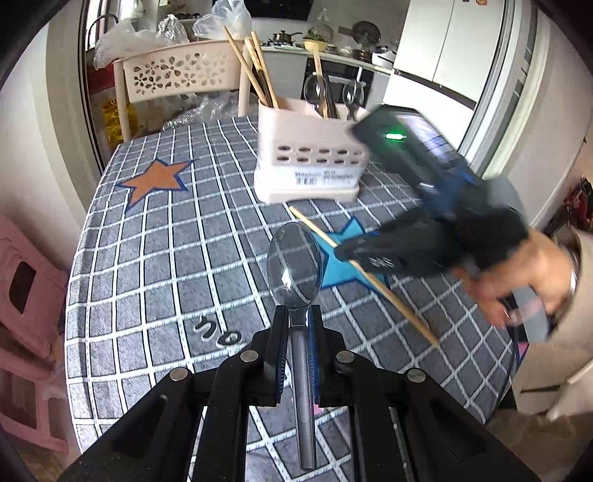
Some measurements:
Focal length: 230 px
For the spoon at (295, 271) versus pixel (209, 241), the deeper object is pixel (209, 241).
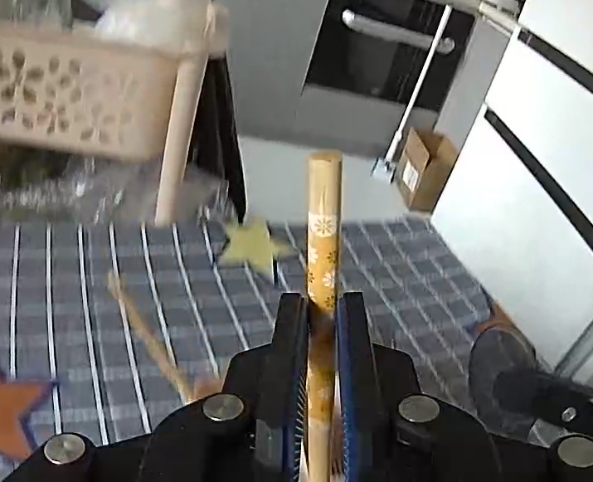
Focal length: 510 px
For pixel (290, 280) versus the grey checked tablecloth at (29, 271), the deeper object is pixel (290, 280).
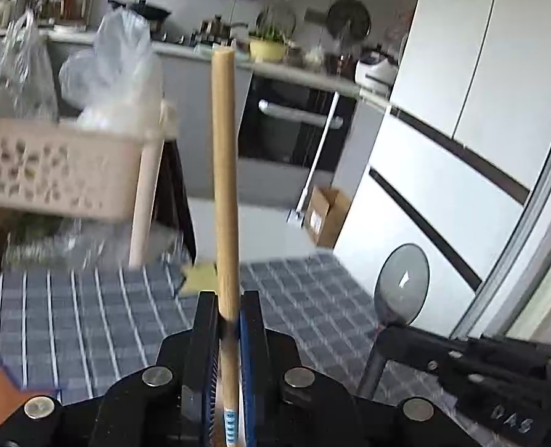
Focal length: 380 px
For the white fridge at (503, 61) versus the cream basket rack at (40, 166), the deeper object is the white fridge.
